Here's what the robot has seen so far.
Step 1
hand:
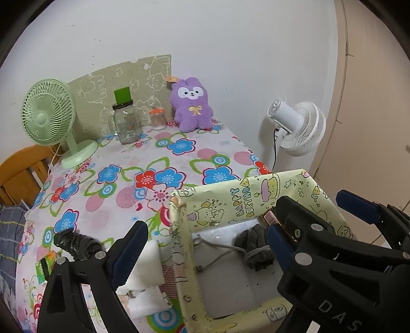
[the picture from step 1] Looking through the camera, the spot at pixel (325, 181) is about 1.008 m away.
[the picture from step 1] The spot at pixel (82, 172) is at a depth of 0.370 m.
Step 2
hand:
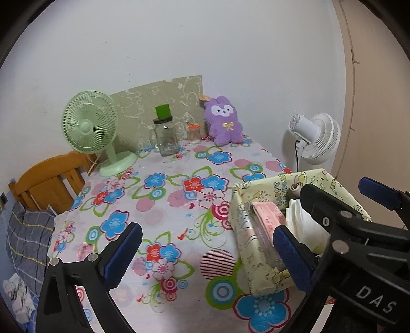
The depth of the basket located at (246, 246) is 0.173 m.
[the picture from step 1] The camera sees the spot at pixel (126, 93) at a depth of 0.386 m.
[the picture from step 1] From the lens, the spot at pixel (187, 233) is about 0.181 m away.
